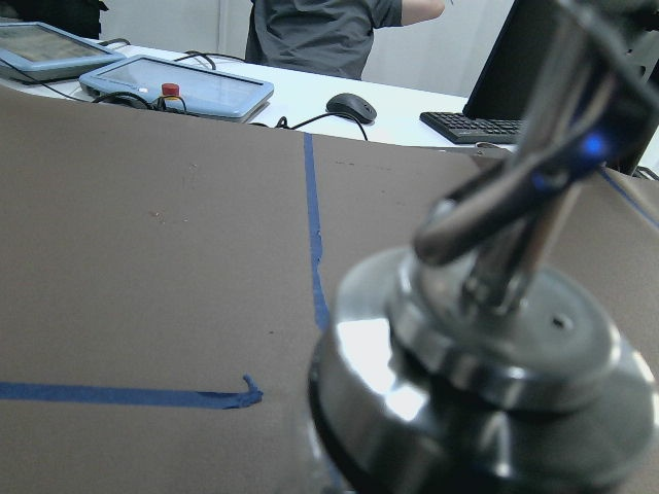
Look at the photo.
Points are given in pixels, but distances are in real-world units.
d(point [559, 135], point [268, 139]):
18.7 inches
point [388, 340] z-depth:
4.8 inches
lens-to-point [559, 135] distance:
4.0 inches
range to point [525, 380]:
4.4 inches
